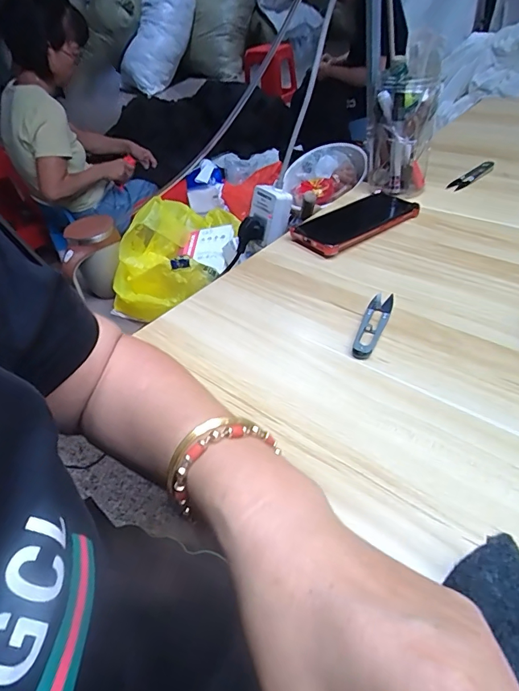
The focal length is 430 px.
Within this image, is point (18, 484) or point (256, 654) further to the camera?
point (18, 484)

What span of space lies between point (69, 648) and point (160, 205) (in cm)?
70.1

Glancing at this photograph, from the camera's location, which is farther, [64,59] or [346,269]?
[64,59]

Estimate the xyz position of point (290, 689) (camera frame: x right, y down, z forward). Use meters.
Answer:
(0.009, 0.104, 0.131)

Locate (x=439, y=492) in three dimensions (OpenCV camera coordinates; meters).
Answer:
(0.121, 0.100, 0.293)

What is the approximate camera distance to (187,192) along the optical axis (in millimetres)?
1068

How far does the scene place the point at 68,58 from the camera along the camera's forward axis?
134.1cm

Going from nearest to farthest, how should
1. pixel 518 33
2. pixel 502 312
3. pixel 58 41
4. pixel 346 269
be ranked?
pixel 502 312 < pixel 346 269 < pixel 58 41 < pixel 518 33

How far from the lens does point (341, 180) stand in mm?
723

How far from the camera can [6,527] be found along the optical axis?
0.520 ft

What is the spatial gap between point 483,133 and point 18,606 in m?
0.925

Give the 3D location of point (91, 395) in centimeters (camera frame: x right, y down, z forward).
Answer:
(-10.6, 3.2, 27.4)

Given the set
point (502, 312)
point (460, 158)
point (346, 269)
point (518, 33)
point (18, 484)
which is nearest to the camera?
point (18, 484)

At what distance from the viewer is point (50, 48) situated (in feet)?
4.313

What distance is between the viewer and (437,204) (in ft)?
1.973

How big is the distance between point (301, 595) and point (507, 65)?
7.533 ft

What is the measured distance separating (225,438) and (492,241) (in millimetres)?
458

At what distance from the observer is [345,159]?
72.3 cm

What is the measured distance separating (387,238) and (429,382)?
0.809 ft

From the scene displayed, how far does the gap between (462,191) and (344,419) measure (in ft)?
1.484

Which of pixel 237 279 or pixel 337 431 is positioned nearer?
pixel 337 431

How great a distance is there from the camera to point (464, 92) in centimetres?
194.6

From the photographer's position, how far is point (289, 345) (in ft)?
1.362
